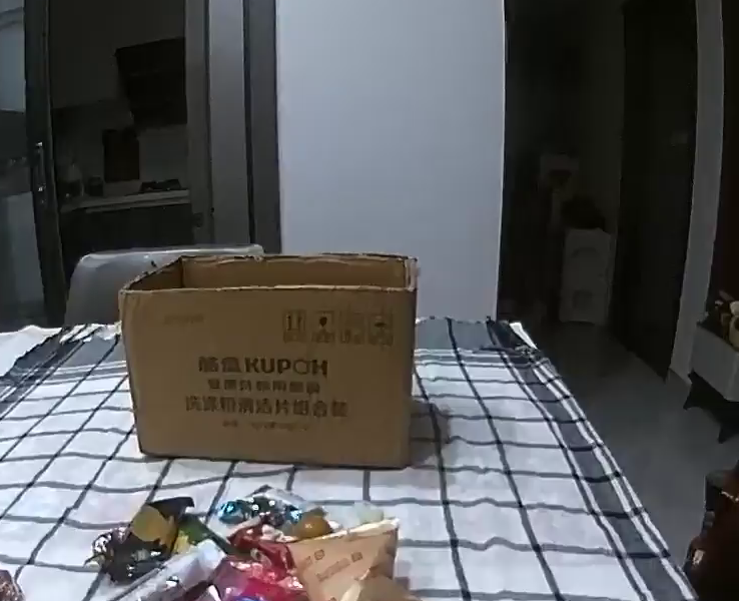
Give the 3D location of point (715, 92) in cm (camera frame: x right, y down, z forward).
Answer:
(148.9, -100.8, 231.7)

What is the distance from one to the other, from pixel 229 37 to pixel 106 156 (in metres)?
2.58

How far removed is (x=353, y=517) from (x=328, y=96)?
136.7 centimetres

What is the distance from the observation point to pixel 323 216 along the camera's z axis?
166.7cm

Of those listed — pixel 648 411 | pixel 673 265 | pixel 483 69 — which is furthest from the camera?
pixel 673 265

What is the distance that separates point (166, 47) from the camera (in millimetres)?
3579

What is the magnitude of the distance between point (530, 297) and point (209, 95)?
254.0 cm

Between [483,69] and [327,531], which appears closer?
[327,531]

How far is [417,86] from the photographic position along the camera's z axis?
157.6 cm

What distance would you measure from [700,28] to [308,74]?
198.1 cm

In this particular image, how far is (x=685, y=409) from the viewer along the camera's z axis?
2.49 metres

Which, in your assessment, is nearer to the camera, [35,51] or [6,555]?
[6,555]

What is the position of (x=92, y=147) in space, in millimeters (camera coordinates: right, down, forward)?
(-1819, -1131, 3838)

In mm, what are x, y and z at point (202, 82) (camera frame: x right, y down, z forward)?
(-498, -708, 1817)

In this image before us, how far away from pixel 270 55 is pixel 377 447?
1.37 meters

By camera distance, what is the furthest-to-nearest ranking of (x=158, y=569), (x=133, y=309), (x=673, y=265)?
1. (x=673, y=265)
2. (x=133, y=309)
3. (x=158, y=569)

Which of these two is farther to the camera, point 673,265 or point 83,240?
point 83,240

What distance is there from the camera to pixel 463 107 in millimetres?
1586

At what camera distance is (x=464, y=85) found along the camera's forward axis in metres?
1.57

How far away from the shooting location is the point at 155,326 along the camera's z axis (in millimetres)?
466

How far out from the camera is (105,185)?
3918 millimetres

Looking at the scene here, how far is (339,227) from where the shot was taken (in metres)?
1.67

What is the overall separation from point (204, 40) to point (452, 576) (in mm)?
1832
